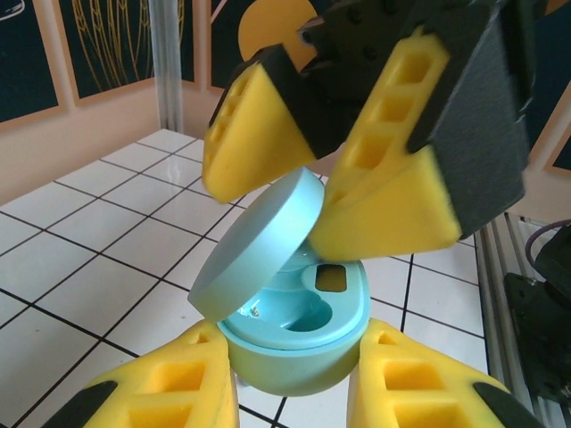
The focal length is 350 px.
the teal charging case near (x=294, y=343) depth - 76mm
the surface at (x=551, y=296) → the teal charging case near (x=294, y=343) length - 467mm
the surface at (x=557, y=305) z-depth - 404mm
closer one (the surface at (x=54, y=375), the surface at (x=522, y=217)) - the surface at (x=54, y=375)
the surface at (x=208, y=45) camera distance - 749mm
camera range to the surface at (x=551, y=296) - 414mm
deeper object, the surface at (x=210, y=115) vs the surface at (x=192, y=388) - the surface at (x=210, y=115)
